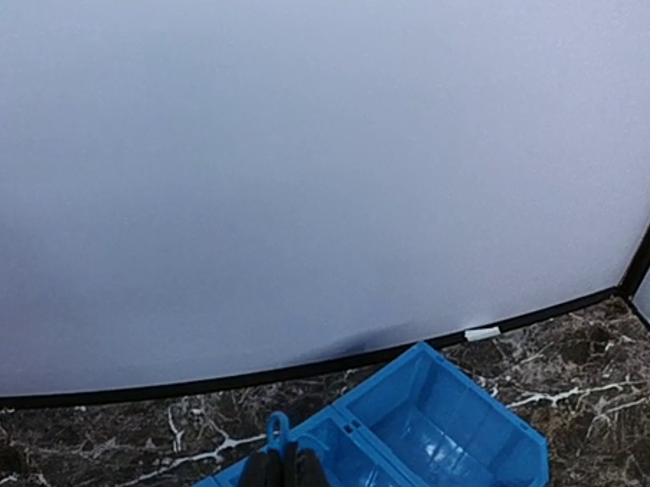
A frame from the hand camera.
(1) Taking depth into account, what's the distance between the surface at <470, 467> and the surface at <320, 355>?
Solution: ~276 mm.
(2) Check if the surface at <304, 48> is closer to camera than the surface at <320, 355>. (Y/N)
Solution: Y.
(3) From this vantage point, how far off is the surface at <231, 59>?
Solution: ~426 mm.
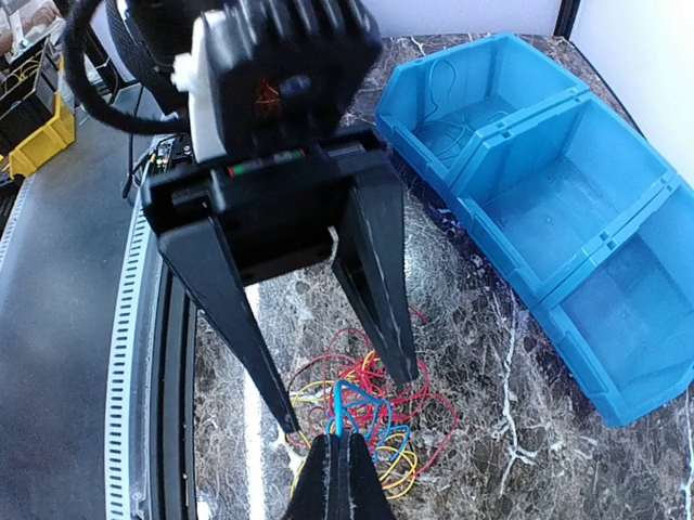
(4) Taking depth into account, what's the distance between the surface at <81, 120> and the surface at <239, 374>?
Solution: ~686 mm.
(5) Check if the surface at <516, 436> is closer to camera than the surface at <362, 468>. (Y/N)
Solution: N.
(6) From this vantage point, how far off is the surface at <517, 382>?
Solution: ~337 mm.
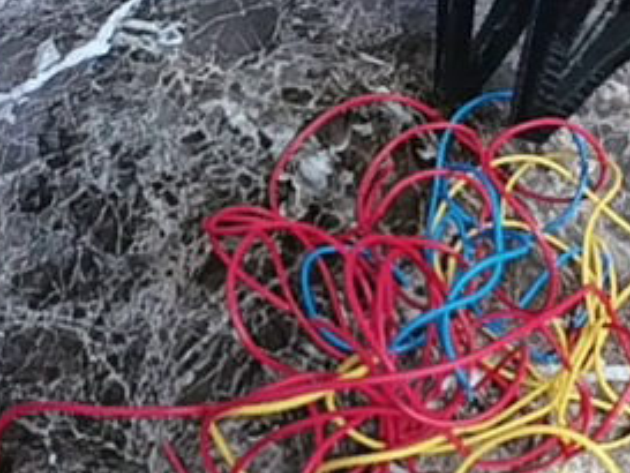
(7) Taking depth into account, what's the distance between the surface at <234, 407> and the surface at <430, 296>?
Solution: ~65 mm.
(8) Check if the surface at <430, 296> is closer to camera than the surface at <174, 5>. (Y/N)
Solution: Y.
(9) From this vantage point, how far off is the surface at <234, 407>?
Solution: ~205 mm.
